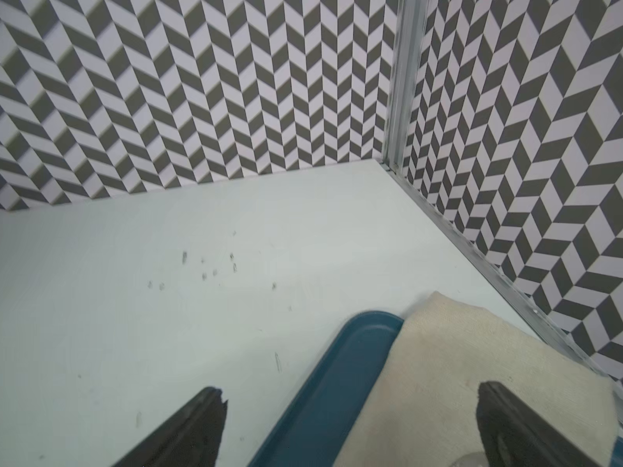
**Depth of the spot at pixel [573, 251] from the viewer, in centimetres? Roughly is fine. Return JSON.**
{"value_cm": 25}

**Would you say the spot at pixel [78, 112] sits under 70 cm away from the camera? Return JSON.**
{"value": true}

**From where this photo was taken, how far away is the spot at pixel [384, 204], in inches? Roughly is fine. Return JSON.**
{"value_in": 15}

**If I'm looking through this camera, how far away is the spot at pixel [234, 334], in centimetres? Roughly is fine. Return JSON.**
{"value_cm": 23}

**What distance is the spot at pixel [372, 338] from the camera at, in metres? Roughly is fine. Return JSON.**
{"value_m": 0.21}

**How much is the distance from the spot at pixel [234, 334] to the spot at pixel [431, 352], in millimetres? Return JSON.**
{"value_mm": 162}

